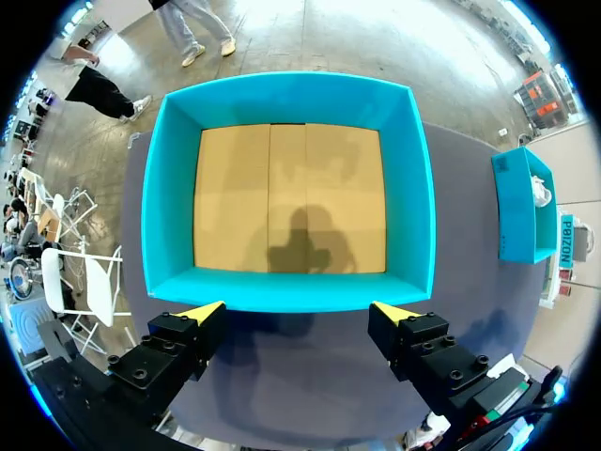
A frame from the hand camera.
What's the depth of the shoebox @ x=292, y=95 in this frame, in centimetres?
25.0 cm
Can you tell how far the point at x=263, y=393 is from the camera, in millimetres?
342 mm
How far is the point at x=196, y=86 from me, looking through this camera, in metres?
0.201 m
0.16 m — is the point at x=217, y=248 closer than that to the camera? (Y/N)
N
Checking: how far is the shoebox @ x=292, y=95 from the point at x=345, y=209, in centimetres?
21.0 cm
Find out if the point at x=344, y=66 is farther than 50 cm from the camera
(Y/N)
Y
